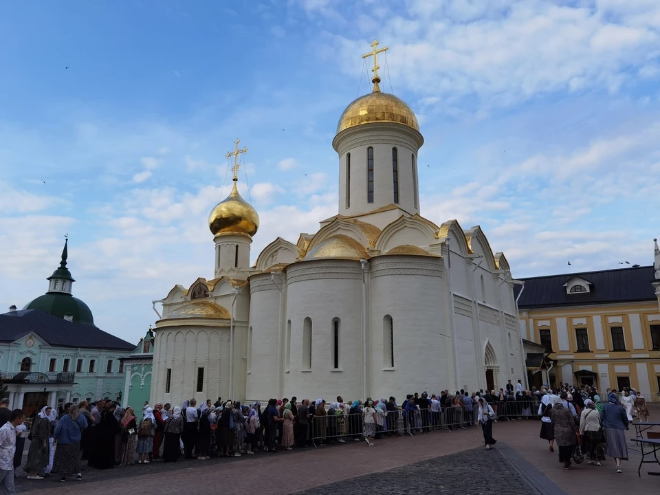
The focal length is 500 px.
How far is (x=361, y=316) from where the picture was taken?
1806cm

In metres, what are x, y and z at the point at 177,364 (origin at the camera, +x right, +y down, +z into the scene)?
(-6.69, 5.15, 21.91)

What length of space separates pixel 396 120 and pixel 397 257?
7.94 m

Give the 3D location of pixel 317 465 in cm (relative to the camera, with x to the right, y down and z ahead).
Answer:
(-25, 425, 971)

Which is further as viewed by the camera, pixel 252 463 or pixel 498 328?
pixel 498 328

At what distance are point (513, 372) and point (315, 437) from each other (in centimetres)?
1410

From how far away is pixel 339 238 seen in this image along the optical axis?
777 inches

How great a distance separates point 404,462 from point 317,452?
2.44 metres

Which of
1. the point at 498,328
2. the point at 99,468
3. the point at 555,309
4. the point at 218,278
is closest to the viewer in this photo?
the point at 99,468

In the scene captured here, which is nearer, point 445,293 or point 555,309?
point 445,293

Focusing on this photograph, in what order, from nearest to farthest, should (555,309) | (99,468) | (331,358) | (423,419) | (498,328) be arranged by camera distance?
(99,468)
(423,419)
(331,358)
(498,328)
(555,309)

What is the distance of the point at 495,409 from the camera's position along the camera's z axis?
17.6 metres

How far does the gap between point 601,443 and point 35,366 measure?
133ft

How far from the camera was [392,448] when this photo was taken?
11.8 metres

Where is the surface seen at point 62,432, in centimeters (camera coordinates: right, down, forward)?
(-470, 324, 876)

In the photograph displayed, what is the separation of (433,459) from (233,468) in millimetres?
3946

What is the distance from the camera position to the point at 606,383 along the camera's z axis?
30625mm

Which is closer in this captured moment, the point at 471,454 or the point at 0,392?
the point at 471,454

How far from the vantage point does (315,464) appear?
9.87m

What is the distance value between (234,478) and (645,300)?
99.0 feet

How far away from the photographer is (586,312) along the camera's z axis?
1267 inches

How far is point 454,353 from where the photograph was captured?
17.6 m

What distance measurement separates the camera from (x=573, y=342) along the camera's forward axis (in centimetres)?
3216
